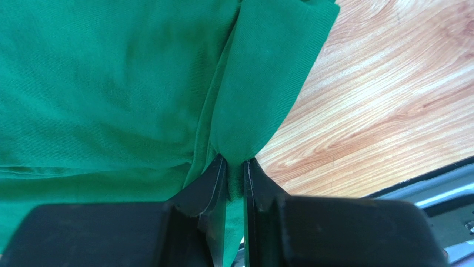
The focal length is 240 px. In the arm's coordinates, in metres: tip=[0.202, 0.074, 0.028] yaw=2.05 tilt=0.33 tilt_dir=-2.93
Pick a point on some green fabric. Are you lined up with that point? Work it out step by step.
Green fabric: at (150, 84)
Where the gripper would land: (230, 143)
Gap right in the picture ≈ -0.045 m
Gap up in the picture ≈ 0.046 m
Picture right, in the arm's axes = (cos(yaw), sin(yaw)) = (cos(2.05), sin(2.05)) = (-0.461, 0.887)
Picture up, in the arm's axes = (-sin(yaw), cos(yaw)) = (-0.887, -0.461)
Move = gap right · picture right + gap up · picture up = -0.045 · (-0.461, 0.887) + 0.046 · (-0.887, -0.461) = (-0.020, -0.061) m
Goal = tip + move = (0.202, 0.074) + (-0.020, -0.061) = (0.182, 0.013) m
Length of the move = √((-0.020)² + (-0.061)²) = 0.064 m
Lined up (within 0.02 m)? 0.064 ≥ 0.02, so no
